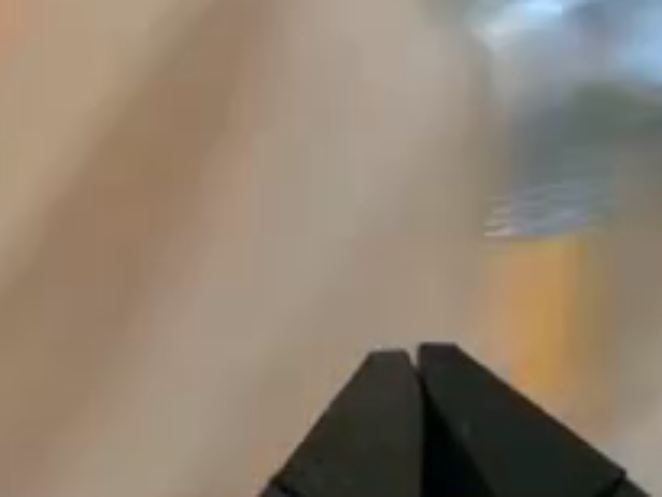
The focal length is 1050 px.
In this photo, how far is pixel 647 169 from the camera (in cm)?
20.2

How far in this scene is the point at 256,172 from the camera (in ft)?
0.583

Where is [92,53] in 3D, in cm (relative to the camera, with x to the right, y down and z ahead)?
(-3.8, -3.1, 16.3)

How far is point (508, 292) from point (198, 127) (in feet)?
0.226

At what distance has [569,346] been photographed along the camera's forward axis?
21.0 centimetres

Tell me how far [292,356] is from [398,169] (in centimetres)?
3.9

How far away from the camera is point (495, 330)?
0.203 m

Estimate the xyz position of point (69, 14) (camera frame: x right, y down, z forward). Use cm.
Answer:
(-4.1, -3.6, 16.0)

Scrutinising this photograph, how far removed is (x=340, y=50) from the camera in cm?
17.5

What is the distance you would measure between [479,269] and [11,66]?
0.092 meters

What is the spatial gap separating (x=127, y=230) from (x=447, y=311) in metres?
0.062

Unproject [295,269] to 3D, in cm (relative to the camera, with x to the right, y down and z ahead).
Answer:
(-0.6, 0.4, 18.6)

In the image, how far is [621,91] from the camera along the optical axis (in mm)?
195

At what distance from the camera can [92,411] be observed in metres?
0.183

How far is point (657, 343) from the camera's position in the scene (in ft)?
0.709

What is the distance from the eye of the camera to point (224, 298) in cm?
18.3
